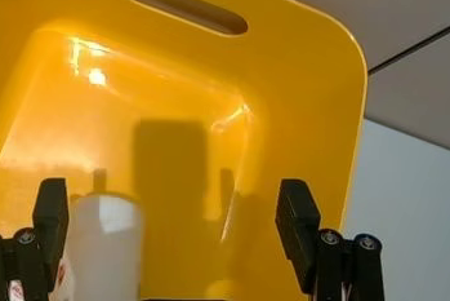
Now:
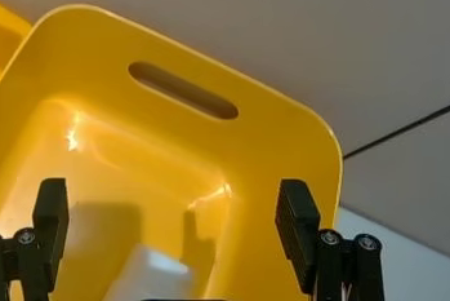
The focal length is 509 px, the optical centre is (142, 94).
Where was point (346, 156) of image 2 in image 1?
[372, 70]
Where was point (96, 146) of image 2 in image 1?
[99, 74]
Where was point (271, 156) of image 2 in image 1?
[289, 73]
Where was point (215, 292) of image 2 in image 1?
[236, 220]
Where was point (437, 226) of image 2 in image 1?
out of view
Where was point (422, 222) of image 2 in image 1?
out of view
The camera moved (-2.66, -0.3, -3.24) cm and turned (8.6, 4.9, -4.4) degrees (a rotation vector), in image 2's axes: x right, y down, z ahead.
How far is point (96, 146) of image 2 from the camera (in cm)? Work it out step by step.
Same point in image 1: (99, 74)
Lens distortion: small
Corrected for the turn = (99, 74) rotated by (-8.6, -4.9, 4.4) degrees = (53, 146)
Parallax in x = 53 − 96 = -43 px
Pixels from centre = 53 − 142 = -89 px
Depth = (focal length × move right − pixels from centre × move ahead) ÷ parallax = (509 × (-2.66) − (-89) × (-3.24)) ÷ (-43) = (-1353.94 − 288.36) ÷ (-43) = -1642.3 ÷ (-43) = 38.2 cm
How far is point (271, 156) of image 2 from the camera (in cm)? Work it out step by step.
Same point in image 1: (289, 73)
Lens distortion: small
Corrected for the turn = (289, 73) rotated by (-8.6, -4.9, 4.4) degrees = (242, 159)
Parallax in x = 242 − 271 = -29 px
Pixels from centre = 242 − 142 = 100 px
Depth = (focal length × move right − pixels from centre × move ahead) ÷ parallax = (509 × (-2.66) − 100 × (-3.24)) ÷ (-29) = (-1353.94 − (-324)) ÷ (-29) = -1029.94 ÷ (-29) = 35.5 cm
